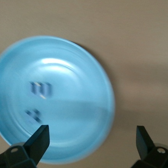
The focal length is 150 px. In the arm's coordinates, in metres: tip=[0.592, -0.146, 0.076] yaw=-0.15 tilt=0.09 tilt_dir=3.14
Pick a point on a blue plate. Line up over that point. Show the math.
Blue plate: at (74, 80)
Where the gripper would land: (99, 113)
Offset right in the picture ~ -0.039 m
Offset up in the picture ~ 0.051 m
Picture right, in the arm's axes = (cos(yaw), sin(yaw)) = (cos(-0.15), sin(-0.15)) = (0.989, -0.149)
Picture up, in the arm's axes = (-sin(yaw), cos(yaw)) = (0.149, 0.989)
Move = offset right * picture right + offset up * picture up = -0.039 * (0.989, -0.149) + 0.051 * (0.149, 0.989) = (-0.031, 0.056) m
New position = tip + move = (0.592, -0.146) + (-0.031, 0.056) = (0.561, -0.090) m
Distance to move = sqrt((-0.031)**2 + 0.056**2) = 0.064 m
Lined up already (within 0.02 m)? 0.064 >= 0.02, so no
